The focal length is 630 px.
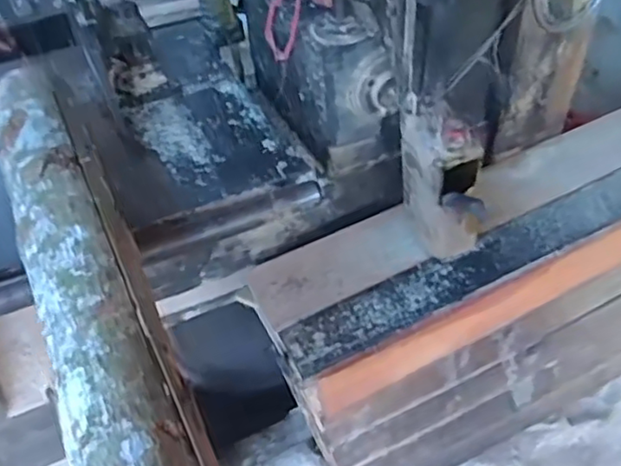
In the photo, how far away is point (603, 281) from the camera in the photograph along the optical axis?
4.599ft

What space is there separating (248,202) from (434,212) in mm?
356

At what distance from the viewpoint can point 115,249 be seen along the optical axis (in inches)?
33.57

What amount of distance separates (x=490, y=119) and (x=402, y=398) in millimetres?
669

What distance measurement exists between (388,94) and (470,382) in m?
0.654

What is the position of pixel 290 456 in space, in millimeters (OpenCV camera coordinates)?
(-48, 554, 1548)

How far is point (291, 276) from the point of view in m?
1.308

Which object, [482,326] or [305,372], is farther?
[482,326]

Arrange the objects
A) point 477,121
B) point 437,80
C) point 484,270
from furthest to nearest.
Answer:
1. point 477,121
2. point 484,270
3. point 437,80

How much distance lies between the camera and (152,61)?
1.340 meters

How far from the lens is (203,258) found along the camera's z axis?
1342mm

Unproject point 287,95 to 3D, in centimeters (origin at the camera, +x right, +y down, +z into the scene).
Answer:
(-4.8, -30.1, 139.9)

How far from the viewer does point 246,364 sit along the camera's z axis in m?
1.754

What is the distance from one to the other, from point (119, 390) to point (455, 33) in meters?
0.755

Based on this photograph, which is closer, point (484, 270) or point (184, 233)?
point (184, 233)

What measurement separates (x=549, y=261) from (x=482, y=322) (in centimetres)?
18.6

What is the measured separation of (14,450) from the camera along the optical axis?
4.423ft

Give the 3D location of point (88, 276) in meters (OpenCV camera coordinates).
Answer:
(-0.275, 0.055, 0.806)

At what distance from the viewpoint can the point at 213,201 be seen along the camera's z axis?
1109mm

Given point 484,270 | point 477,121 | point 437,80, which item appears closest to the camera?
point 437,80

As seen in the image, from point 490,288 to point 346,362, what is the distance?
326mm

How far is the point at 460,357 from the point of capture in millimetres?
1313

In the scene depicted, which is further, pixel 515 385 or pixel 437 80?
pixel 515 385
